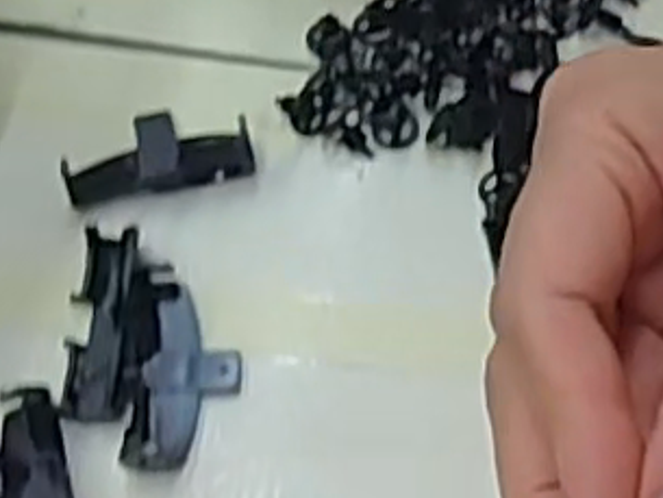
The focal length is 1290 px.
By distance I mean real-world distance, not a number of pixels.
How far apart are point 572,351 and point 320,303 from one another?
0.296 ft

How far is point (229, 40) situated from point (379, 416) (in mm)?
101

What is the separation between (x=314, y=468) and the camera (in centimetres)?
26.0

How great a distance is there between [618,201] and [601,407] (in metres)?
0.034

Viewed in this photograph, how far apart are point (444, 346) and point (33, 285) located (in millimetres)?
88

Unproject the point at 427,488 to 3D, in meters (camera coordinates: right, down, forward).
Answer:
(0.019, 0.047, 0.258)

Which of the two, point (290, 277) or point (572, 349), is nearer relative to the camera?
point (572, 349)

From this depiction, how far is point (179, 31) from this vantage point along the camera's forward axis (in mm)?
311

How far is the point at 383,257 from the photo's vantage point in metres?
0.282

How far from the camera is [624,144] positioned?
0.672 ft

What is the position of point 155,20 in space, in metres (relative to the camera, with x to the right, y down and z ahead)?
(-0.043, -0.055, 0.313)

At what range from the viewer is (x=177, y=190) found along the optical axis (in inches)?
11.45

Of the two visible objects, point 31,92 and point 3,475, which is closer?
point 3,475

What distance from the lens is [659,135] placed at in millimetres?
204

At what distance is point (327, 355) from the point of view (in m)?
0.271

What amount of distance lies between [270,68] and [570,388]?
0.449ft

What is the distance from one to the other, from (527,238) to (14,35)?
15.9cm

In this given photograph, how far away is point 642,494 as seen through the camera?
0.189 meters

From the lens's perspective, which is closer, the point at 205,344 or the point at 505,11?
the point at 205,344

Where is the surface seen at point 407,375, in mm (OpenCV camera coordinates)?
(16, 26, 268)

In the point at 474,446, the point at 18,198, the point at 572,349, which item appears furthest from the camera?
the point at 18,198

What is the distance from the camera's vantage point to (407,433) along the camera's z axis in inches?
10.32

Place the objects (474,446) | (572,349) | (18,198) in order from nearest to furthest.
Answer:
(572,349) < (474,446) < (18,198)
